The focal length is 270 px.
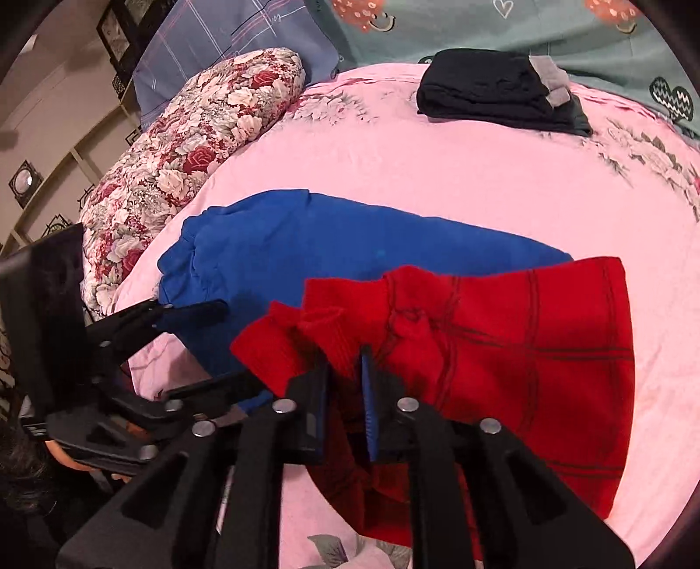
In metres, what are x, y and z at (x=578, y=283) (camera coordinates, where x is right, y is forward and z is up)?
(0.128, 0.108, 0.001)

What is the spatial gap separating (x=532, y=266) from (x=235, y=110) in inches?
25.10

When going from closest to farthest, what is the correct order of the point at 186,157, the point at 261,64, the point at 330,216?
the point at 330,216 → the point at 186,157 → the point at 261,64

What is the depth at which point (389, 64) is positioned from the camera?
18.28 inches

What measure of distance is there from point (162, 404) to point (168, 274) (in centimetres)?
20.0

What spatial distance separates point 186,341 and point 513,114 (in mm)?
442

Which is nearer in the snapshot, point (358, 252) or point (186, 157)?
point (358, 252)

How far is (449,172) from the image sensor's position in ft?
0.809

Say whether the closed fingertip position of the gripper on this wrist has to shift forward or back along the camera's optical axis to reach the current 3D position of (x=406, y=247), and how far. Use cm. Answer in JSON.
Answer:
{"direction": "forward", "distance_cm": 5.0}

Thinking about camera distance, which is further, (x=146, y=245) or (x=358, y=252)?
(x=146, y=245)

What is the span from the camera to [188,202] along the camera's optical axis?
0.471 metres

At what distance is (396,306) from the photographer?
132 mm

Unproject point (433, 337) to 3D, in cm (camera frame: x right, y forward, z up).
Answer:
(4.3, 12.6, -2.5)

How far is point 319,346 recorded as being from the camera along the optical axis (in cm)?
11.0

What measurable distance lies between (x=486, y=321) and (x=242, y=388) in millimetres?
127

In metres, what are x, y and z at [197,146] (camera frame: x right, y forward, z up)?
(-0.313, 0.447, 0.292)

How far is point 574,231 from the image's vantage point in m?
0.159

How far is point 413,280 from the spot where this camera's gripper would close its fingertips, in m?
0.052

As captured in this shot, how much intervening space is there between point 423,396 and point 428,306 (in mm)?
45

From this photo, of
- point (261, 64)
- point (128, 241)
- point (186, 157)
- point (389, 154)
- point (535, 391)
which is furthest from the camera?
point (261, 64)

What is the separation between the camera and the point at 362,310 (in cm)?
13.1

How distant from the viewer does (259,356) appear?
121 millimetres

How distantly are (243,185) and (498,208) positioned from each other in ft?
1.231

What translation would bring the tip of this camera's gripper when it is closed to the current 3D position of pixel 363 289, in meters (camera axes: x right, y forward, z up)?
(0.007, 0.006, 0.035)

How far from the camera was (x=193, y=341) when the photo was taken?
19.9 centimetres

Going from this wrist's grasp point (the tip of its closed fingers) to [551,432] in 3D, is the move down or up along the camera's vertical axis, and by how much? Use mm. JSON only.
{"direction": "down", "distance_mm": 35}

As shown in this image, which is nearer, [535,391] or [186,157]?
[535,391]
